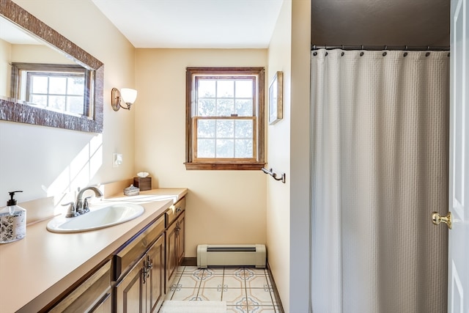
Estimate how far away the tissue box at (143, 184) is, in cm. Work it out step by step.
Opposite edges: (133, 183), (151, 183)
Physical size ≈ 19.2 cm
Apparent size = 151 − 133 = 18 px
Focal length ≈ 210 px
Depth = focal length × physical size / apparent size = 210 × 19.2 / 18 = 224.0 cm
